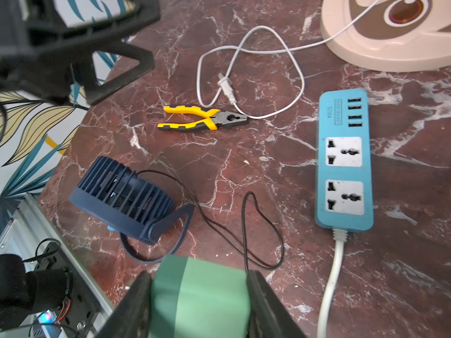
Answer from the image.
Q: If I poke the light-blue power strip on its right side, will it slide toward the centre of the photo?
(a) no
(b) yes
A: (b)
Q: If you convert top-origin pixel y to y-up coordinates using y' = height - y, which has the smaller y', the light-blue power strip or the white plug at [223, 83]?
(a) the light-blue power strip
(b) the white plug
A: (a)
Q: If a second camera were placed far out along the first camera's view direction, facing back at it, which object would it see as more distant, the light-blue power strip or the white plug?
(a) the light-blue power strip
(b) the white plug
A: (a)
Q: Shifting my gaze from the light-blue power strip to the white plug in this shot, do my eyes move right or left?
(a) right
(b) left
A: (b)
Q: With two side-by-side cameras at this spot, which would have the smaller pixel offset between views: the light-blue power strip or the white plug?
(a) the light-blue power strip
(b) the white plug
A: (b)
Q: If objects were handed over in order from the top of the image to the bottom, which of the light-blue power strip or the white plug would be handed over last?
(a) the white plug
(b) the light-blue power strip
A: (b)
